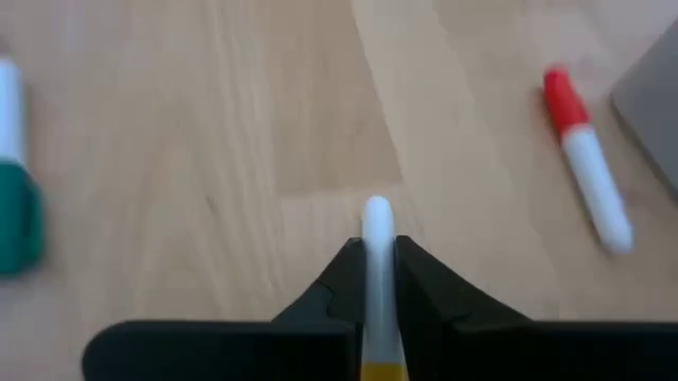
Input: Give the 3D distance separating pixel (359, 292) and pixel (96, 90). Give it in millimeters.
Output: 144
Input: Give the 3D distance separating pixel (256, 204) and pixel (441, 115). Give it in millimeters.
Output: 95
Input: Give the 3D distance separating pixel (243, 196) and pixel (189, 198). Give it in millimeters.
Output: 19
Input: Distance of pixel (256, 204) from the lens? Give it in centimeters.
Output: 12.8
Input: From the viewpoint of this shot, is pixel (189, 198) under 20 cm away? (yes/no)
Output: yes
